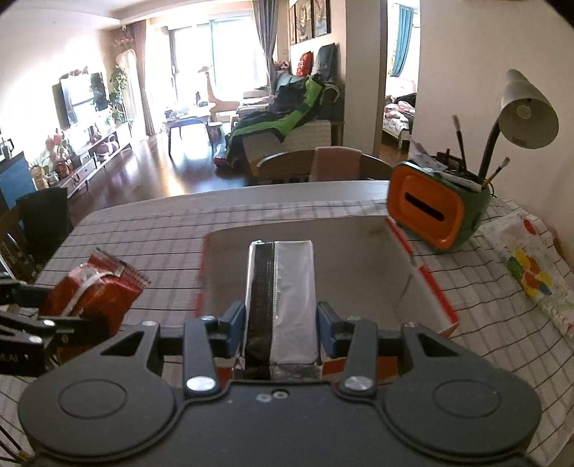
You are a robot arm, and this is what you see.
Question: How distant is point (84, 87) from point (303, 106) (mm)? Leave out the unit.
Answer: 3275

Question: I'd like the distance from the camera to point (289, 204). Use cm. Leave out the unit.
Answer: 63

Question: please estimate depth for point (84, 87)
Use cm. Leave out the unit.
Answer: 250

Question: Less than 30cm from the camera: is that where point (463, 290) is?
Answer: No.

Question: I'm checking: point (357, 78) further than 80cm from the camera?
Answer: Yes.

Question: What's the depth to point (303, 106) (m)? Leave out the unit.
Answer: 1.82

